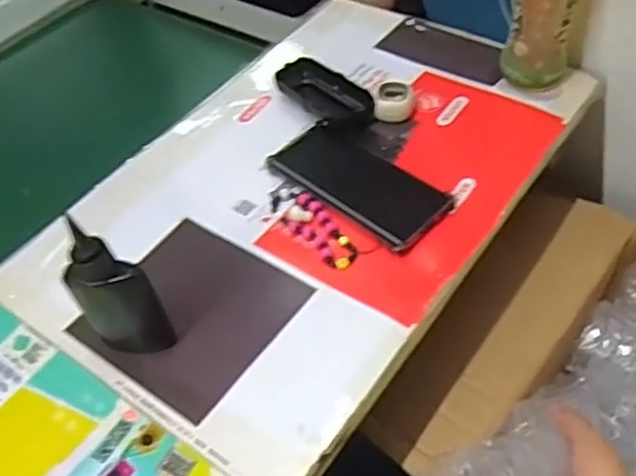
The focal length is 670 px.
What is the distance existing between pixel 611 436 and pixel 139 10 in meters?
0.83

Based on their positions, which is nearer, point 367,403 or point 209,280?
point 367,403

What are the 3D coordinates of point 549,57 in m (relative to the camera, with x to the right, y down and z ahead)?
(0.226, -0.176, 0.644)

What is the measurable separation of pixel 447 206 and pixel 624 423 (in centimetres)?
30.6

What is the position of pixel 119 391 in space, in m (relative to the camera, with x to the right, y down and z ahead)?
(-0.145, 0.112, 0.497)

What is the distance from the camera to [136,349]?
1.716ft

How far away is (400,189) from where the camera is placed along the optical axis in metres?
0.59

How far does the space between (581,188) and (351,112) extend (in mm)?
304

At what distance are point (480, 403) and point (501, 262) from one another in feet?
0.52

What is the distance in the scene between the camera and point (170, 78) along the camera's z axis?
3.360 ft

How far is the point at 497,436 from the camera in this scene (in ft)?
1.75

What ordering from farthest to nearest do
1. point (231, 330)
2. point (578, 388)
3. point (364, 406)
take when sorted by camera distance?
point (578, 388) > point (231, 330) > point (364, 406)

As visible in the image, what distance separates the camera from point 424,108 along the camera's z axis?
26.31 inches

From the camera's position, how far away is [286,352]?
19.79 inches

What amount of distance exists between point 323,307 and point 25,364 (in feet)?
0.77

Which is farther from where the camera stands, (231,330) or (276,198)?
(276,198)

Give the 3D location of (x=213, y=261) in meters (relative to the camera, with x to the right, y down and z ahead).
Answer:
(-0.087, 0.019, 0.565)

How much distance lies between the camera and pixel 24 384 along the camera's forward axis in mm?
517

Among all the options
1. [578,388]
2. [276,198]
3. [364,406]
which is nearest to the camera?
[364,406]

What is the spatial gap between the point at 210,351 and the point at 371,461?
18.1cm

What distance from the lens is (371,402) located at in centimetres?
47.9

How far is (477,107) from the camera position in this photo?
65.6 centimetres

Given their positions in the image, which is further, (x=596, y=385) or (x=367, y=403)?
(x=596, y=385)
